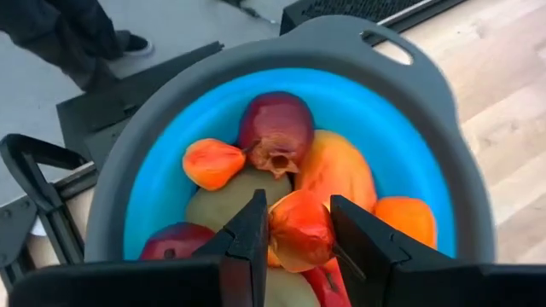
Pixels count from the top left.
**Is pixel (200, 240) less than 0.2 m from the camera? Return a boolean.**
true

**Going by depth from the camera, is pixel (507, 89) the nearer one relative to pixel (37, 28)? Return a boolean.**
true

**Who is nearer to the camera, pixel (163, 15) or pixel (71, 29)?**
pixel (71, 29)

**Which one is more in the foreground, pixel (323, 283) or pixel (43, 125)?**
Looks like pixel (323, 283).

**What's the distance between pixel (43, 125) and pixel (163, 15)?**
Roughly 0.673 m in a straight line.

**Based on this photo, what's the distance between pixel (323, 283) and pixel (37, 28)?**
The distance is about 1.053 m.

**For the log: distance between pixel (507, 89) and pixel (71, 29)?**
1.222 m

